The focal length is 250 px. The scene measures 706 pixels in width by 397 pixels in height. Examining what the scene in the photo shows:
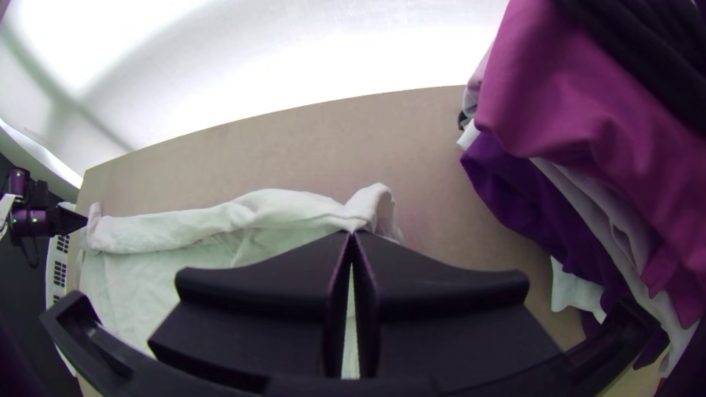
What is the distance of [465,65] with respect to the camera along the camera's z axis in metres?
0.29

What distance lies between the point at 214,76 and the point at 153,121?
20.2 centimetres

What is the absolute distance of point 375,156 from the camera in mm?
242

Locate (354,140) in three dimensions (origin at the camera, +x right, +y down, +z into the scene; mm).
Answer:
(1, -29, 255)

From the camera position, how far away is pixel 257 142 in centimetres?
28.1

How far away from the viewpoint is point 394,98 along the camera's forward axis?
27.0 cm

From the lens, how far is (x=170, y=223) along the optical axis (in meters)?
0.21

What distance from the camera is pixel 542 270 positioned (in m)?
0.16

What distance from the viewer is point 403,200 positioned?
21.8cm

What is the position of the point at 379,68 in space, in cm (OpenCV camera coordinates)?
(3.3, -12.9, 30.7)

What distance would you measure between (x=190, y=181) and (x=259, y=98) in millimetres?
146

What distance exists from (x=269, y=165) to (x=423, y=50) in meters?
0.23

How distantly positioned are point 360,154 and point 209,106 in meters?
0.27

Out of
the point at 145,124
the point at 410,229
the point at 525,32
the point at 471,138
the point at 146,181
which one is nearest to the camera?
the point at 525,32

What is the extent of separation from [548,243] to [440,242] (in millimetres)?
91

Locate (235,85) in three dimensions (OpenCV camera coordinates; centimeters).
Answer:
(-17.9, -12.6, 33.9)

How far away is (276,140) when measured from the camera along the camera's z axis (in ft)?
0.90

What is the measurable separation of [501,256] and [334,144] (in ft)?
0.63

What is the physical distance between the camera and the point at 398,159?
0.24 metres

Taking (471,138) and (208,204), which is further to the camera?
(208,204)

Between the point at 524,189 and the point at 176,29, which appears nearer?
the point at 524,189

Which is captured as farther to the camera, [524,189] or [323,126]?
[323,126]

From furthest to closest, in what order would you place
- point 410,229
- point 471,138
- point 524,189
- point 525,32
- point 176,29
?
point 176,29 → point 410,229 → point 471,138 → point 524,189 → point 525,32
